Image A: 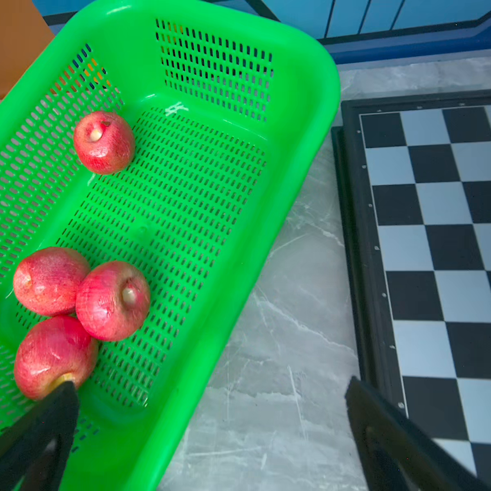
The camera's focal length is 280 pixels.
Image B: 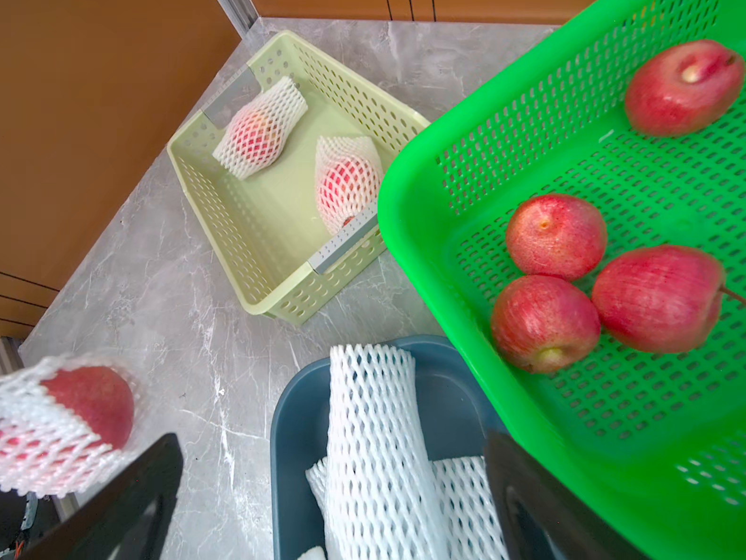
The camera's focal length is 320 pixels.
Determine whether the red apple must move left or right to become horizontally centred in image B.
left

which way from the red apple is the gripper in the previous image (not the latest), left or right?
right

